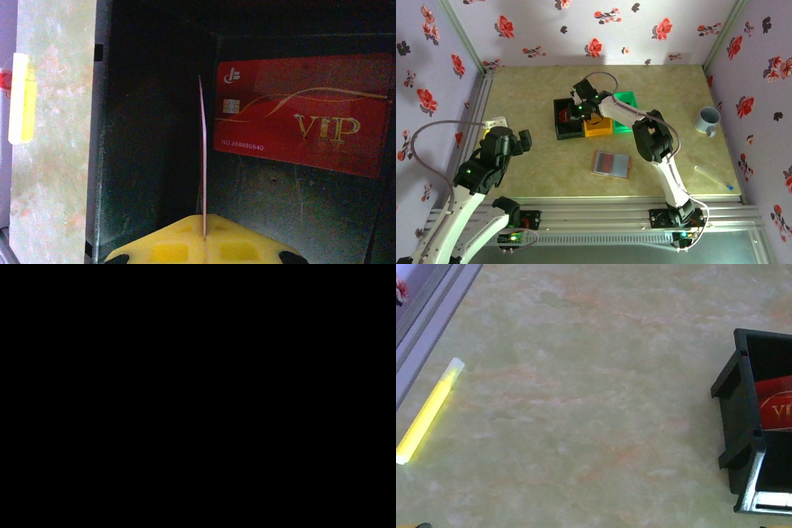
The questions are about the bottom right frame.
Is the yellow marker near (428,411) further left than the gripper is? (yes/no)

yes

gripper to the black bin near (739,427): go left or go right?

right

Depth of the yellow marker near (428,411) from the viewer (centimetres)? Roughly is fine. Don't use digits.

thirty-five centimetres

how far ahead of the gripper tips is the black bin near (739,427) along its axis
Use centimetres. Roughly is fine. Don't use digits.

twenty-one centimetres

